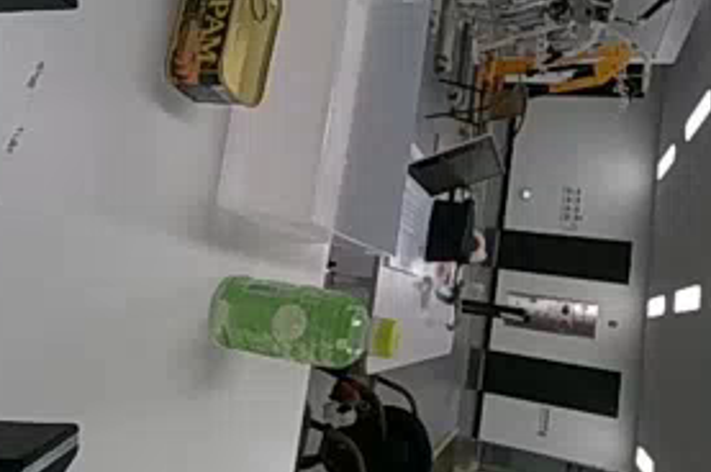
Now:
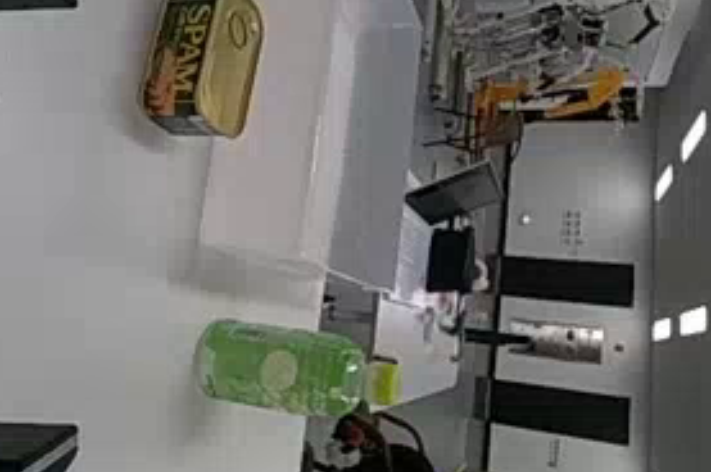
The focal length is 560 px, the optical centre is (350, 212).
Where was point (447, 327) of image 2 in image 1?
[445, 296]
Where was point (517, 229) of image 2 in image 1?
[517, 204]
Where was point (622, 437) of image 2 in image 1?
[611, 410]
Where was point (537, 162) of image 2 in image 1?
[540, 138]
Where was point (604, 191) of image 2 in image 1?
[605, 168]
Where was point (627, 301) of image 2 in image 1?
[623, 278]
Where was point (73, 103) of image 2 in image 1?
[108, 71]
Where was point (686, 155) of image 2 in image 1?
[690, 134]
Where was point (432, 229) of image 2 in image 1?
[433, 200]
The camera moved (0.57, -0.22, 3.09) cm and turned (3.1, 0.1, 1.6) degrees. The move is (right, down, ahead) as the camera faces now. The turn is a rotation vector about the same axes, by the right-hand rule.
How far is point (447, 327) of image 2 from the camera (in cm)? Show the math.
Match in image 1: (445, 296)
Lens distortion: small
Corrected for the turn = (445, 296) rotated by (-3.1, -0.1, -1.6) degrees = (448, 325)
Shift in y = 325 − 327 = -2 px, too small to triangulate
Estimated depth ≈ 195.0 cm
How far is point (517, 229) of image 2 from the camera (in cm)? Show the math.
Match in image 1: (517, 204)
Lens distortion: small
Corrected for the turn = (517, 204) rotated by (-3.1, -0.1, -1.6) degrees = (516, 230)
Shift in x = 516 − 517 = -1 px, too small to triangulate
Estimated depth ≈ 777.7 cm
